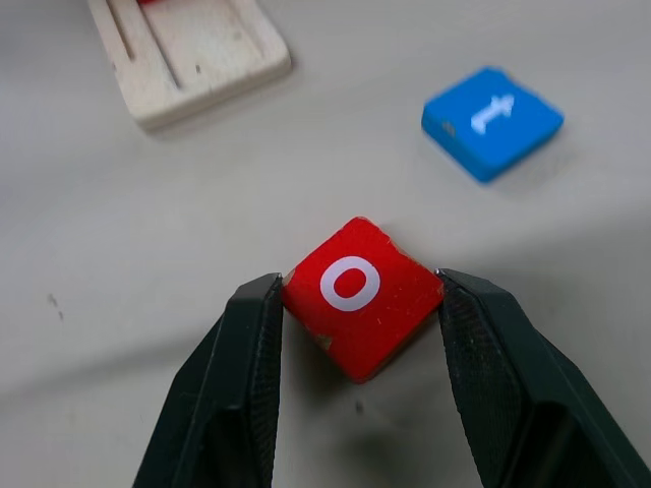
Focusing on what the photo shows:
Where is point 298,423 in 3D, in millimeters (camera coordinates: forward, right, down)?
(96, -5, 43)

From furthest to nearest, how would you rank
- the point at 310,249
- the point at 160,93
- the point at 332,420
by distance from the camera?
1. the point at 160,93
2. the point at 310,249
3. the point at 332,420

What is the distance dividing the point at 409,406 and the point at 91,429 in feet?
0.26

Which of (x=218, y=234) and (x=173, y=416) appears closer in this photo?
(x=173, y=416)

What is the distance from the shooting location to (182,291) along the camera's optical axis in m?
0.12

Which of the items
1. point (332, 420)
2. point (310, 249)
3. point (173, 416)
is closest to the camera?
point (173, 416)

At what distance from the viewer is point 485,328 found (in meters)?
0.07

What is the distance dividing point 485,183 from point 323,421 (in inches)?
3.30

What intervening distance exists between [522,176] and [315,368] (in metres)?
0.09

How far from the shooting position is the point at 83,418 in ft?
0.33

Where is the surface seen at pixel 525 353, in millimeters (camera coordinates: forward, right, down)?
(66, 34, 18)

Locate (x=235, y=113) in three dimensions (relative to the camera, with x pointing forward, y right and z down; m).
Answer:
(0.147, -0.031, -0.048)

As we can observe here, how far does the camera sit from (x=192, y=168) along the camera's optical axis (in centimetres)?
13.8

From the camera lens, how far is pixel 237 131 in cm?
14.4

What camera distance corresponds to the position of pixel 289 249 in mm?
120

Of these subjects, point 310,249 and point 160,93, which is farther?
point 160,93

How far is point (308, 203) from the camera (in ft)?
0.42

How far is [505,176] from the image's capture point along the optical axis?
12.5cm

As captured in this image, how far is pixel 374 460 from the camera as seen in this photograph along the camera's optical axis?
0.297 feet

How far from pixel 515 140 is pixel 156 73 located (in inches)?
5.17

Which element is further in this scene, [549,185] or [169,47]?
[169,47]

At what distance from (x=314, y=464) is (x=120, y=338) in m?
0.06

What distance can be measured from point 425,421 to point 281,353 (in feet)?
0.13
